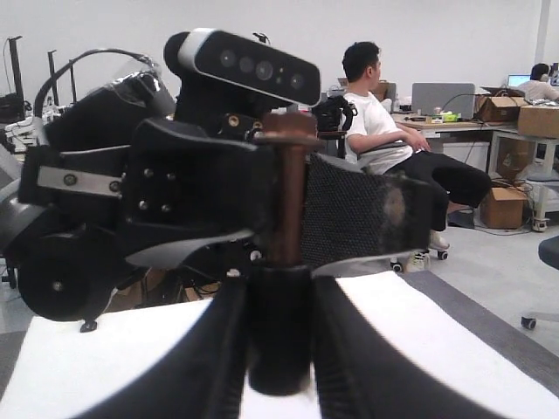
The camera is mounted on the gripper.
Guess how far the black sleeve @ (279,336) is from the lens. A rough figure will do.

Looks like 4 in.

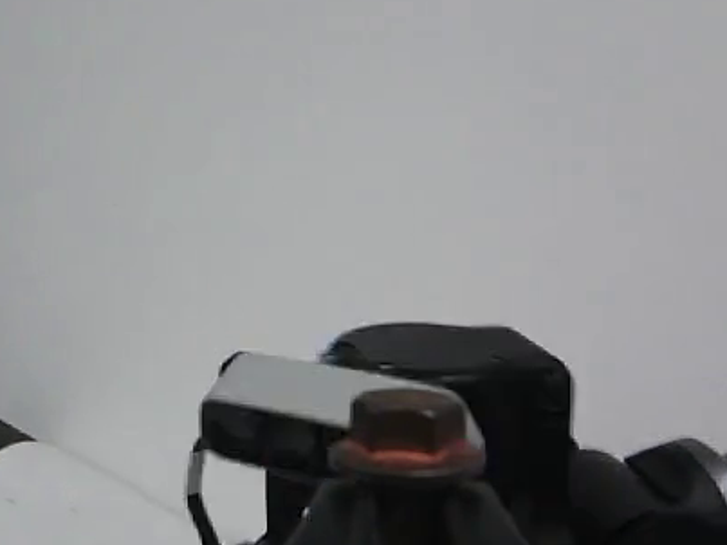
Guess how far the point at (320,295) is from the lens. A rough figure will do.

Looks like 30 in.

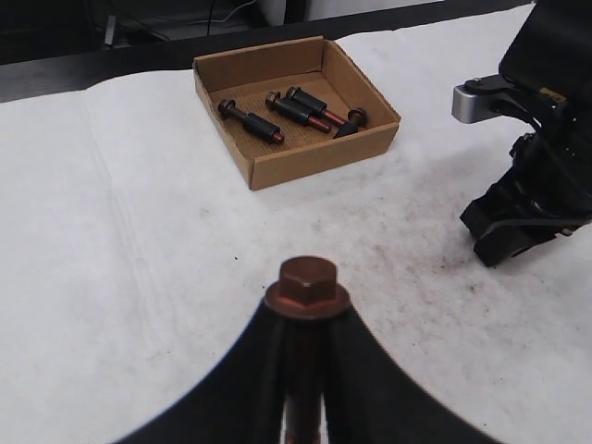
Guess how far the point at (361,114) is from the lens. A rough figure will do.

Looks like 18 in.

